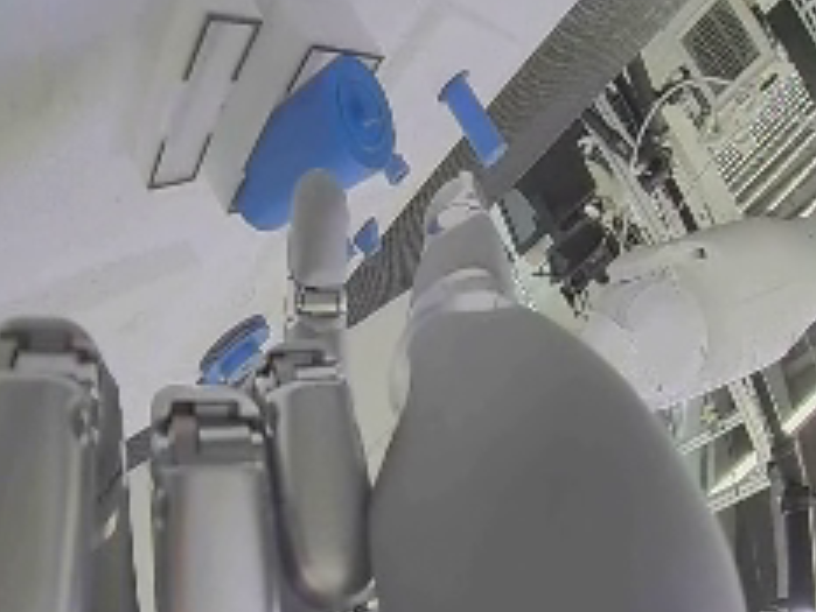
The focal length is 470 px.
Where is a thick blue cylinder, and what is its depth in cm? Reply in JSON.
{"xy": [341, 124], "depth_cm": 14.5}
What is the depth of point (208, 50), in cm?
11.2
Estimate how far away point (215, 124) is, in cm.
13.9
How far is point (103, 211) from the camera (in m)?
0.146
